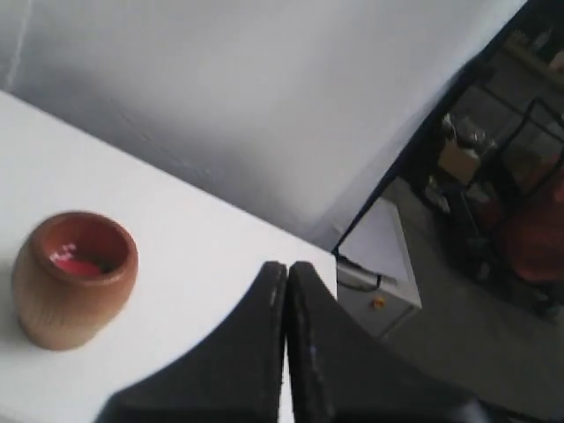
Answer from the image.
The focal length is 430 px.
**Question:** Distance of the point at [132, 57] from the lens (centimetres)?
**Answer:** 68.2 cm

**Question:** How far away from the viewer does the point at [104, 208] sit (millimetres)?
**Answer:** 585 mm

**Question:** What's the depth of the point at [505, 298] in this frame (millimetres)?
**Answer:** 2599 mm

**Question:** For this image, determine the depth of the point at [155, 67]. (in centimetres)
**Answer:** 69.0 cm

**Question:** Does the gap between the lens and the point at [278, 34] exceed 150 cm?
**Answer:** No

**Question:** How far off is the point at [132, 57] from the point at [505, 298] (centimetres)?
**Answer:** 260.8 cm

